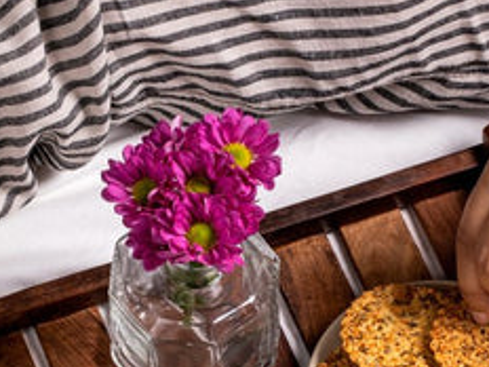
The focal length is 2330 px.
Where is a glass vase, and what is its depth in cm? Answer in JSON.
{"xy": [197, 319], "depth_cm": 121.6}
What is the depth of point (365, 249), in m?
1.300
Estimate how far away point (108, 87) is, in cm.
127.1
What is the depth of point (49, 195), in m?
1.343
